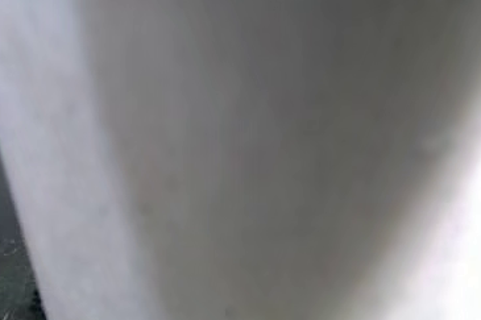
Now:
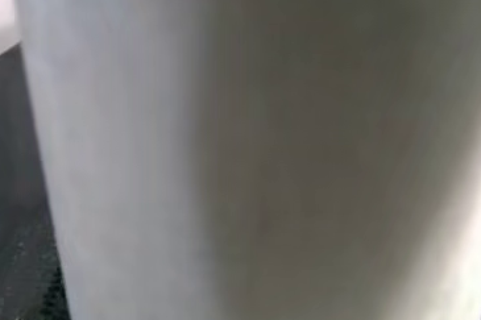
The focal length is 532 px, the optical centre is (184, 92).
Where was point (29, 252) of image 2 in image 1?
on the gripper
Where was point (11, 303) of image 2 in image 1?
on the gripper
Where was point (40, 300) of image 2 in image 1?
on the gripper
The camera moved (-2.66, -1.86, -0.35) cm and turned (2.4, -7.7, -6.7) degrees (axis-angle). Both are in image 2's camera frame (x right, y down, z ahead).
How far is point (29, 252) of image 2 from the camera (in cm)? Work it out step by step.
Match in image 1: it moves with the camera, so can't triangulate
Estimated depth ≈ 7.4 cm
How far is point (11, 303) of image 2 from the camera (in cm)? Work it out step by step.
Match in image 1: it moves with the camera, so can't triangulate
Estimated depth ≈ 6.7 cm
